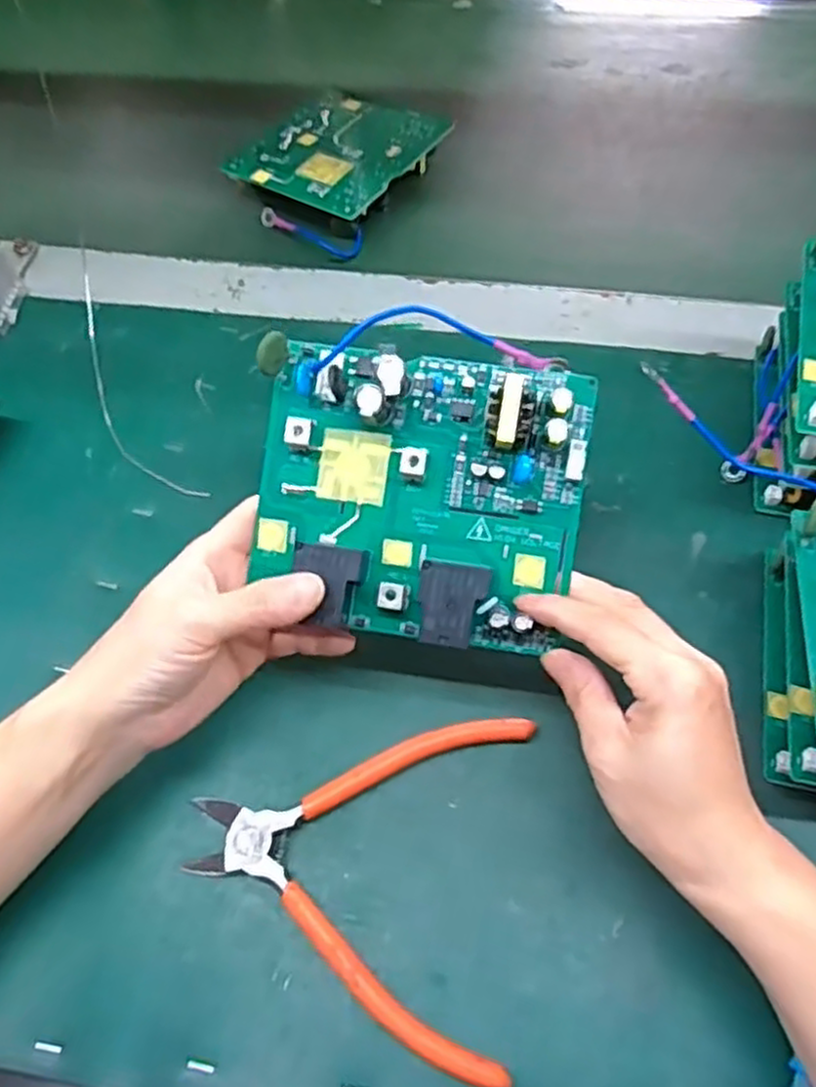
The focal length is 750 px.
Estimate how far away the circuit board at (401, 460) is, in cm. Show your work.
Edges: (259, 483), (584, 483)
True size ≈ 12.9 cm
Apparent size = 584 - 259 = 325 px
Distance from the camera = focal length × true size / apparent size = 750 × 12.9 / 325 = 29.8 cm
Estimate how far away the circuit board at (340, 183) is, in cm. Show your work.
Edges: (223, 171), (452, 125)
True size ≈ 16.8 cm
Apparent size = √((452 - 223)² + (171 - 125)²) = 234 px
Distance from the camera = focal length × true size / apparent size = 750 × 16.8 / 234 = 53.8 cm
